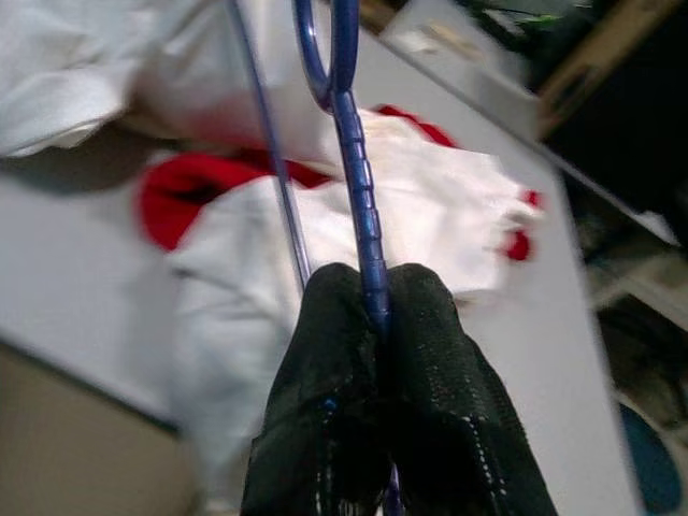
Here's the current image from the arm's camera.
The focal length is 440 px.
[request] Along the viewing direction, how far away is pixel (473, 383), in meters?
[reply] Approx. 0.061 m
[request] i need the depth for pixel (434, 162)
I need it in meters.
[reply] Approx. 0.394 m
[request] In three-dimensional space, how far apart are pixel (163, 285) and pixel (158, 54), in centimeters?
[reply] Approx. 13.7 cm
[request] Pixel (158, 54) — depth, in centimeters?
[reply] Approx. 25.3 cm
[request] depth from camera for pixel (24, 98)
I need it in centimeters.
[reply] Approx. 25.6 cm
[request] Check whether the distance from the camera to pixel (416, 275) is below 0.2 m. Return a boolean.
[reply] True
